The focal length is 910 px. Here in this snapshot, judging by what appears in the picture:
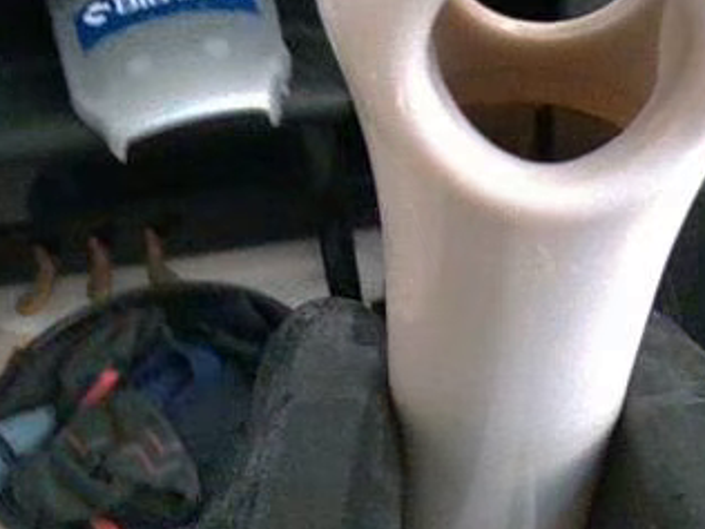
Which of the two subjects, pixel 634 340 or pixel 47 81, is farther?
pixel 47 81

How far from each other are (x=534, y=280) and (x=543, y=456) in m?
0.020

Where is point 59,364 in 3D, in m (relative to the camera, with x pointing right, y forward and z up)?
(-0.245, 0.773, -0.085)

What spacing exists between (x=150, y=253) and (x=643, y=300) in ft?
3.638

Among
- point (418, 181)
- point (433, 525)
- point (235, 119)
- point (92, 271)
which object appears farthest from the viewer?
point (92, 271)

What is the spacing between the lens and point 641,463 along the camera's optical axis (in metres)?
0.070

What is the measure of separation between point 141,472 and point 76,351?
0.144 m

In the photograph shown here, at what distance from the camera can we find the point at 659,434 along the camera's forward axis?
0.230 ft

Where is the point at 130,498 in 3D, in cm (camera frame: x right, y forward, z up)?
(-16.7, 68.5, -17.7)

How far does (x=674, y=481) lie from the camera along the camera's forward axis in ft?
0.214

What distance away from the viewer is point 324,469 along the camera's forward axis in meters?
0.066

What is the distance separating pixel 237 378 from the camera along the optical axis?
0.759 meters

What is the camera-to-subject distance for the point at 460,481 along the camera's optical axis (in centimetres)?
7.8

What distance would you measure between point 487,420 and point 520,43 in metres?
0.029

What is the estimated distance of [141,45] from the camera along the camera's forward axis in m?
0.710

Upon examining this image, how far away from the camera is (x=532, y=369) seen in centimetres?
6.7

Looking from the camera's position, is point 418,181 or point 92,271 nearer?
point 418,181

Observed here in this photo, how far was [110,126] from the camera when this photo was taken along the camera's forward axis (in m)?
0.687

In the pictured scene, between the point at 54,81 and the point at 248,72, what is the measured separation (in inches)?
6.54

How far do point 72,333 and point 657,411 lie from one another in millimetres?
773

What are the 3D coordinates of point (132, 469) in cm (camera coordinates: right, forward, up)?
(-16.6, 69.2, -15.7)

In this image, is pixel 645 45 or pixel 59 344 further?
pixel 59 344

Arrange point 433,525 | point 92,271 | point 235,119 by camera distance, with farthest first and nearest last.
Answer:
1. point 92,271
2. point 235,119
3. point 433,525
